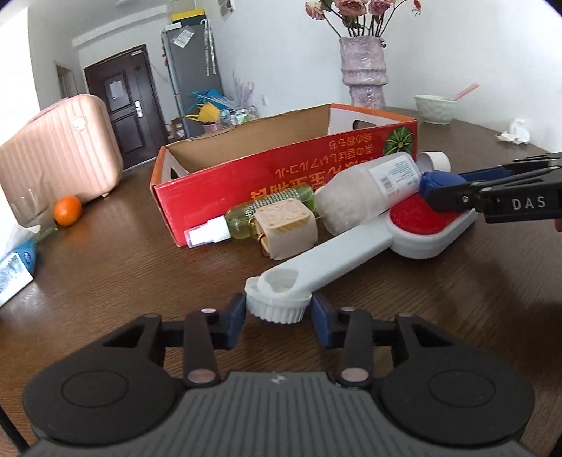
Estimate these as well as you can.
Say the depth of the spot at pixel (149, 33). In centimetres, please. 304.3 centimetres
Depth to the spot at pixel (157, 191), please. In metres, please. 0.221 metres
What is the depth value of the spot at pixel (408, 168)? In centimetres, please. 19.8 centimetres
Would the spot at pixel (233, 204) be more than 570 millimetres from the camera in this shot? no
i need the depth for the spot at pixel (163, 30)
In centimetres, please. 204.9 centimetres
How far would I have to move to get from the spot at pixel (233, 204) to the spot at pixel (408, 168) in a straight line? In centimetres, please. 16.6 centimetres
